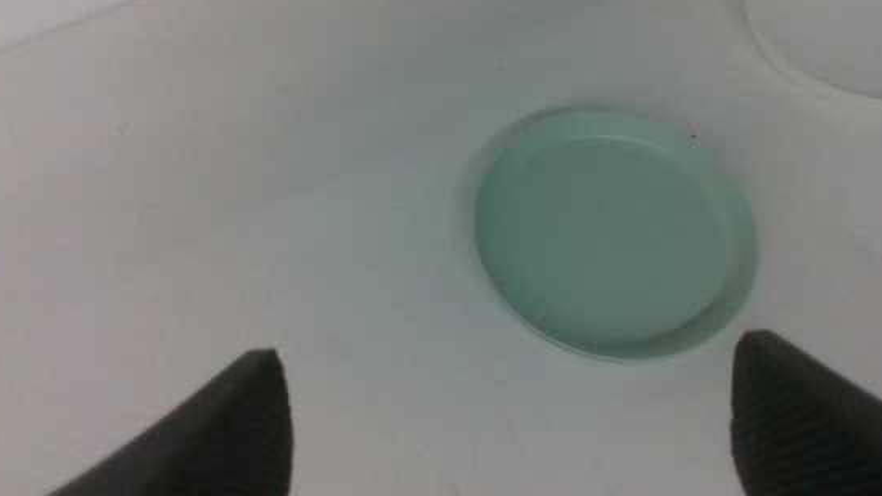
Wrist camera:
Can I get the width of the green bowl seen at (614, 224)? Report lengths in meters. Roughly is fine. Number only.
0.18

